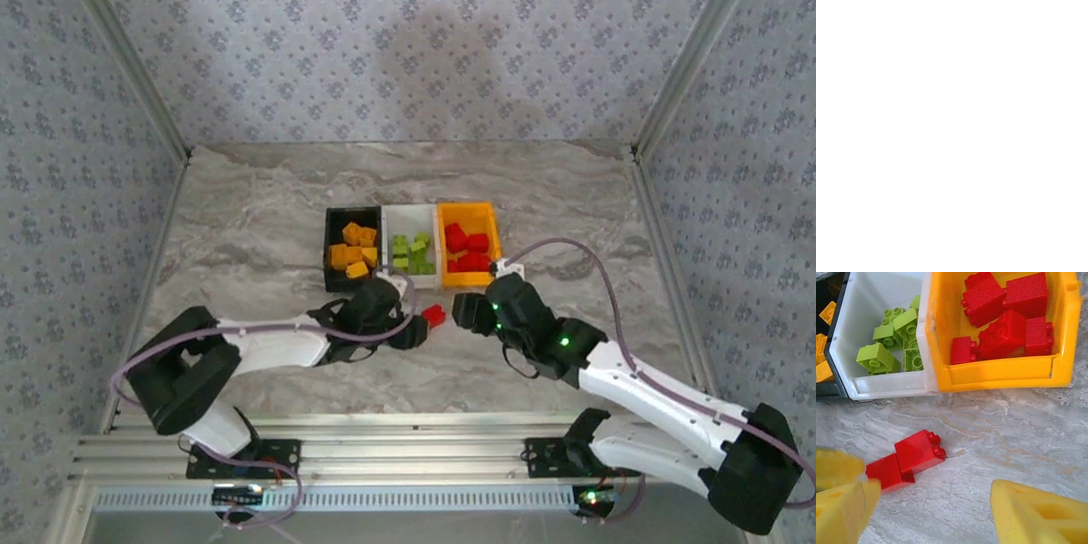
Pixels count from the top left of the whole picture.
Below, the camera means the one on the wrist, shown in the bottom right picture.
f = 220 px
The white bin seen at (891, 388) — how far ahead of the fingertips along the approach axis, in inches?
about 6.7 in
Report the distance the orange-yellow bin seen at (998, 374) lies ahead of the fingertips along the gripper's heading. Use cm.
about 13.0 cm
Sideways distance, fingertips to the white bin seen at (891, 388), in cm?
left 3.9 cm
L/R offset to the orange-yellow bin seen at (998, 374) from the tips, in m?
right 0.067 m
